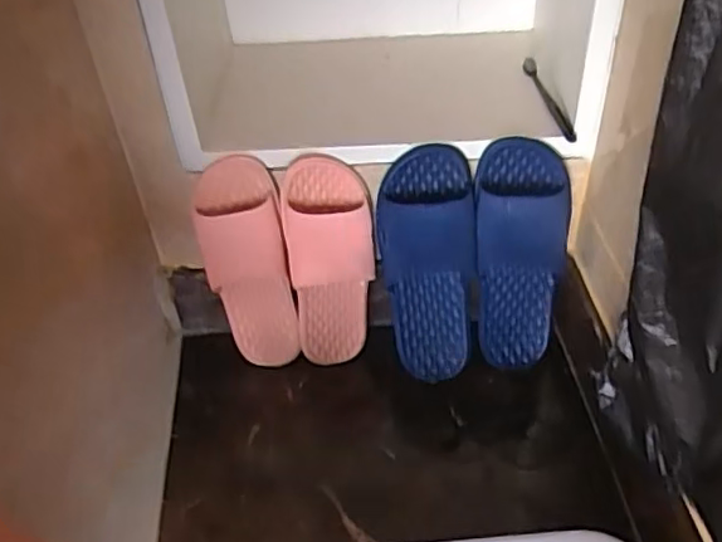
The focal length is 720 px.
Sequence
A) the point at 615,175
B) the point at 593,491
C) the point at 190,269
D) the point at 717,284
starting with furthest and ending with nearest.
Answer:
1. the point at 190,269
2. the point at 615,175
3. the point at 593,491
4. the point at 717,284

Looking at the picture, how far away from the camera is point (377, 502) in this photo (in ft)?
2.612

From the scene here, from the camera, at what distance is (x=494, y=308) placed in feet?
2.885

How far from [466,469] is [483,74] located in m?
0.517

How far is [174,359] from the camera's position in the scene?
95.6 cm

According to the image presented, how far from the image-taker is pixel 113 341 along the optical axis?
939mm

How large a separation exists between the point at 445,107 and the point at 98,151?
46.0cm

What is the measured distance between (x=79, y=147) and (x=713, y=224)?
2.197 ft

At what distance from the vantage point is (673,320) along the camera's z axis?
53.6 centimetres

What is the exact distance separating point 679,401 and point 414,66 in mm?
595

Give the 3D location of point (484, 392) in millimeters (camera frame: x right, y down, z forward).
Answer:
(151, 149, 871)

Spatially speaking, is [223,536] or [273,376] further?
[273,376]

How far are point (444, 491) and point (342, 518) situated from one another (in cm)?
12.4

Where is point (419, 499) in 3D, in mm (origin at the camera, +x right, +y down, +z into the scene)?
(65, 254, 789)

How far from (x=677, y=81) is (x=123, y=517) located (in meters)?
0.858

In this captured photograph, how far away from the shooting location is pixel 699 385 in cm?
55.2

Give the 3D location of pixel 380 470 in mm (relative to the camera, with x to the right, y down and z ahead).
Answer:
(23, 230, 818)

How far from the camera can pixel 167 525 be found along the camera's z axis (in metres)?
0.759

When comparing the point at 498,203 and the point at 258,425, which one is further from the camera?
the point at 258,425

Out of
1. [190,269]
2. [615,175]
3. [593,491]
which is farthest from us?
[190,269]

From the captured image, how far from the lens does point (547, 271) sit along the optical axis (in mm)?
852

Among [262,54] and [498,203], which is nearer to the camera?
[498,203]

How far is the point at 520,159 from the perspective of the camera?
78.5cm
